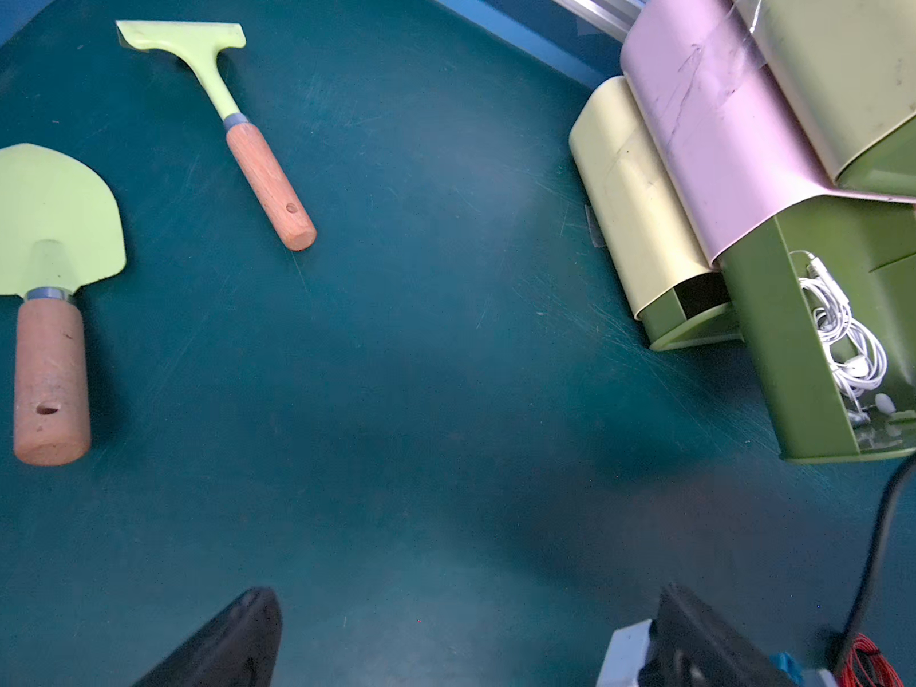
The green scraper at <27, 210> on the left side of the tool?
Answer:
yes
The green scraper at <27, 210> - up or down from the gripper's centerline in the wrist image?
Answer:
Go up.
What's the approach distance from the fingertips to the green scraper at <27, 210>?
Answer:
About 164 millimetres along the axis.
